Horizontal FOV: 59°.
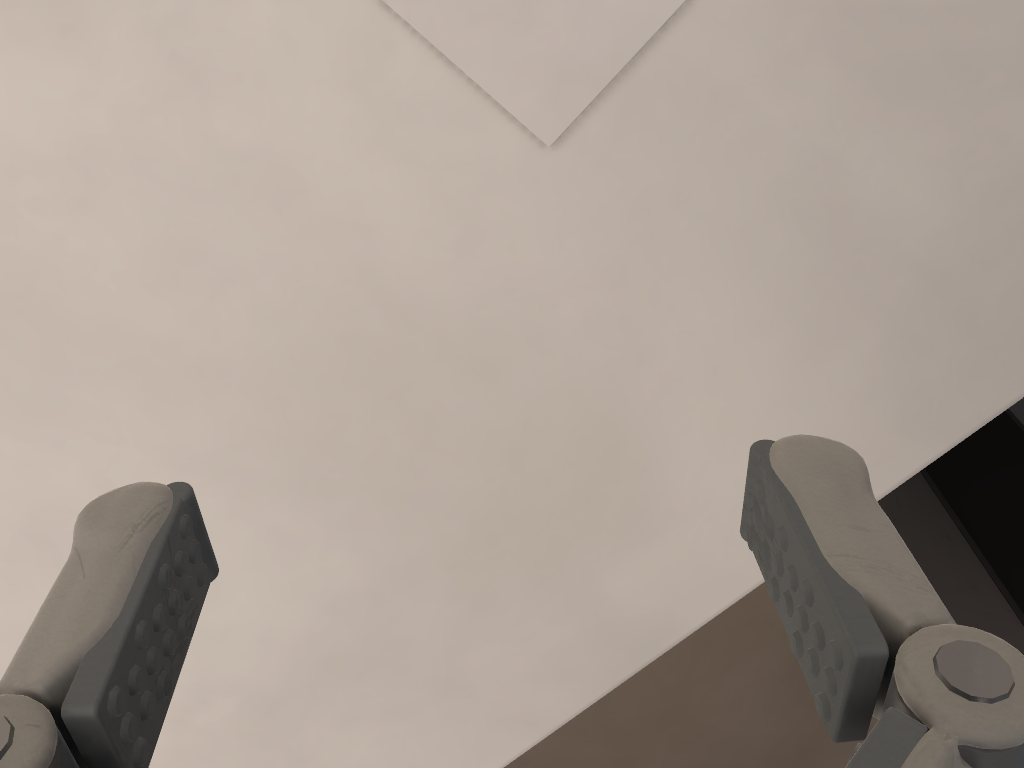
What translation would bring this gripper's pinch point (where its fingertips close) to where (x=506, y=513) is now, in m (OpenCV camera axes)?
(0.001, 0.062, 0.419)

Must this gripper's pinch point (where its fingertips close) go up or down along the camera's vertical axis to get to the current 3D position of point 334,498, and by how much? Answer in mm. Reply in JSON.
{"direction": "down", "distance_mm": 51}

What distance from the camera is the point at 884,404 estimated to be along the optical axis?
1.668 feet

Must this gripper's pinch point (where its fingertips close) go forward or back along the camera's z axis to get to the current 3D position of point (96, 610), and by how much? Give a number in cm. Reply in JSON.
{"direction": "back", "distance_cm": 2.4}

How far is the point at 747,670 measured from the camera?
176.0 cm

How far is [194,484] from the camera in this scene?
0.513 m

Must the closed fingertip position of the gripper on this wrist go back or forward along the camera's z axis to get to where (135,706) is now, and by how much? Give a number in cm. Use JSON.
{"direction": "back", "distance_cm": 2.4}

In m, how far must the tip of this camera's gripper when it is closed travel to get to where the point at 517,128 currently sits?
0.319

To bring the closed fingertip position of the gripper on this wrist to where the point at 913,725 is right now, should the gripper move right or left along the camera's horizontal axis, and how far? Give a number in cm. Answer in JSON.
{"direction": "right", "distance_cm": 4.0}

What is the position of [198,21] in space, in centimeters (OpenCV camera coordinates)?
(-13.0, -15.1, 37.7)

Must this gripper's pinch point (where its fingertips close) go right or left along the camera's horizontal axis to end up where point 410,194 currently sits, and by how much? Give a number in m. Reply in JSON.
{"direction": "left", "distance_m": 0.043}

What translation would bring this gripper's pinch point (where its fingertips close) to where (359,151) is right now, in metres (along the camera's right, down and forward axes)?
(-0.065, -0.121, 0.292)

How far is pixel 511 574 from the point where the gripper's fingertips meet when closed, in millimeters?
460

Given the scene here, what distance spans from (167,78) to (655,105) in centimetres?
21.3

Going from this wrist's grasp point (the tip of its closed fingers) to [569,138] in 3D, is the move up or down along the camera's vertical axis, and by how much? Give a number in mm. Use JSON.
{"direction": "up", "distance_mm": 127}

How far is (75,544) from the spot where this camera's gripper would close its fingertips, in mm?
48

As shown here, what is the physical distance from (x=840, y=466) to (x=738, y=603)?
163.6 centimetres

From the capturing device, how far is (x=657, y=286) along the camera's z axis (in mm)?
459

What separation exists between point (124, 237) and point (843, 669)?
413mm

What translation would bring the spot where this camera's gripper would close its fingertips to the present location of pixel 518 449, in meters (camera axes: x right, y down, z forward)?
(0.008, 0.022, 0.393)
